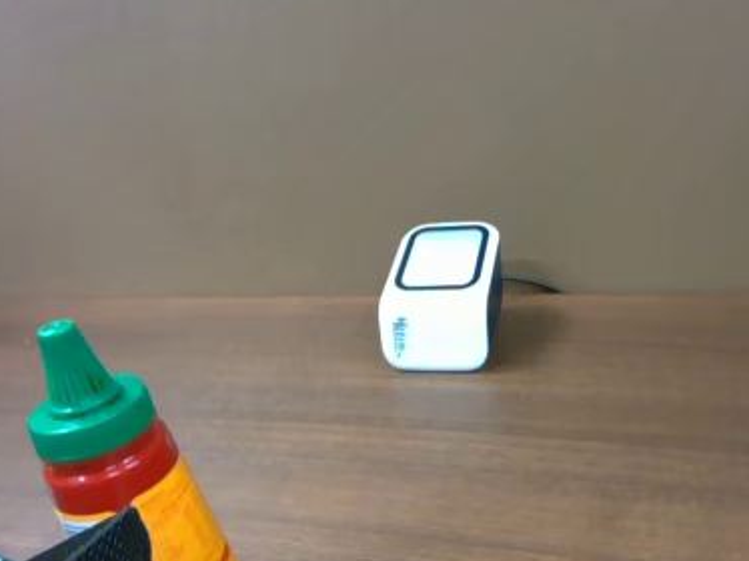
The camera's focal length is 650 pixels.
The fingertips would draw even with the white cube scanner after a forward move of 40.4 cm.
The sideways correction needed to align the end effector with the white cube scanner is 1.8 cm to the left.
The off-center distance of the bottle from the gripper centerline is 11.9 cm to the left.
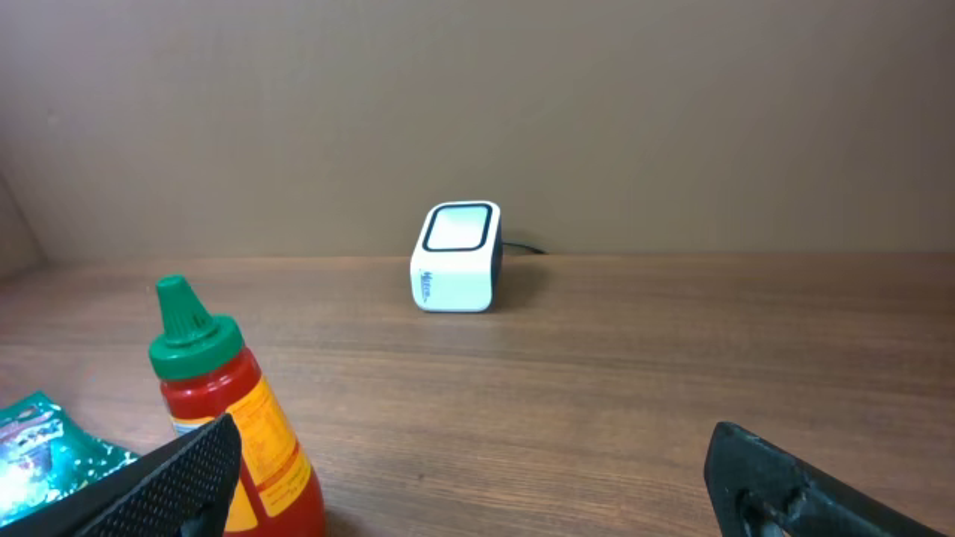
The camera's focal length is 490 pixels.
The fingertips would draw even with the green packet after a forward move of 18.8 cm.
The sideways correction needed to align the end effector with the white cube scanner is 2.1 cm to the left.
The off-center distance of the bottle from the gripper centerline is 12.0 cm to the left.
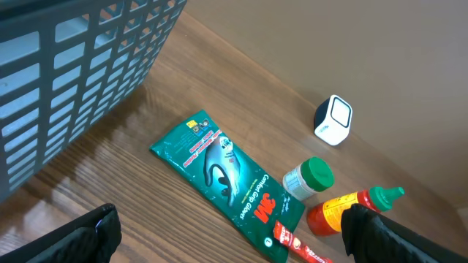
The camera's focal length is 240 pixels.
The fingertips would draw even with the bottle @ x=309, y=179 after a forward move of 28.9 cm.
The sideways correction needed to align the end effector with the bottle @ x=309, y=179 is 13.9 cm to the right.
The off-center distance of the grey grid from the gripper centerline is 20.1 cm to the left.
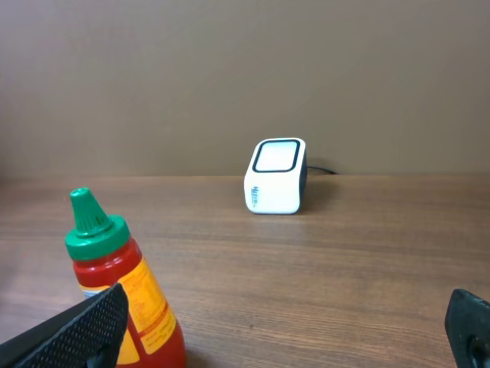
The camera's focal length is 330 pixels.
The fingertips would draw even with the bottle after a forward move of 10.5 cm.
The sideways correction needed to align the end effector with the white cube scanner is 1.8 cm to the left.
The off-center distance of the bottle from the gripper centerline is 11.9 cm to the left.
